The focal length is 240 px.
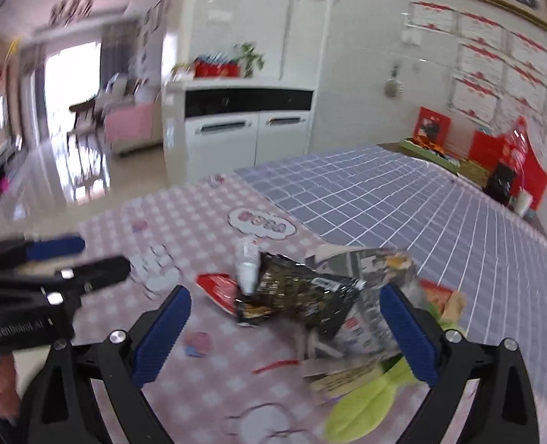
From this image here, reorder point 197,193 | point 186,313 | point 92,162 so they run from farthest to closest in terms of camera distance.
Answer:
point 92,162 → point 197,193 → point 186,313

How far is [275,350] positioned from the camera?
0.18m

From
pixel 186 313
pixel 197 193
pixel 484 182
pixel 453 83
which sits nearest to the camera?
pixel 186 313

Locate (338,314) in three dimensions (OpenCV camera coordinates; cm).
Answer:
(4.7, 6.7, 15.8)

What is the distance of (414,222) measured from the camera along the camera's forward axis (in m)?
0.37

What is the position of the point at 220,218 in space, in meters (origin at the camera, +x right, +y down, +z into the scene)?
(-0.074, -0.004, 0.325)

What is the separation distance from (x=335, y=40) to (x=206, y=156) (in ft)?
3.60

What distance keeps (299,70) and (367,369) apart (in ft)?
5.69

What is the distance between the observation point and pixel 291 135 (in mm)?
1465

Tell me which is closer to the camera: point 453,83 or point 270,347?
point 270,347

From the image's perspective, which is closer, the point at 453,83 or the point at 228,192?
the point at 228,192

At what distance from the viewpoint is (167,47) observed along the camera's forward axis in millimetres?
1076

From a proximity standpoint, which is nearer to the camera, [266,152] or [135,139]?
[266,152]

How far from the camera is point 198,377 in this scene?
15.1 cm

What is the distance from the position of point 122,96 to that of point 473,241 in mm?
5703

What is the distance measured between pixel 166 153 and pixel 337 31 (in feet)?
4.52

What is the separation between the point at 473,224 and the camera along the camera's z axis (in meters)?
0.40

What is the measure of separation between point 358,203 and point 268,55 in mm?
1499

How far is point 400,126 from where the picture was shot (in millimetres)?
1091

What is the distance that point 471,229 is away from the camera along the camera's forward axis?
380 millimetres

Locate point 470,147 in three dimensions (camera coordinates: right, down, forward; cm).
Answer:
(87.3, -33.3, 74.0)

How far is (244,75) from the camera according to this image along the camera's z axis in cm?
126.5

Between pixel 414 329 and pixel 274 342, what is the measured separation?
0.14 m
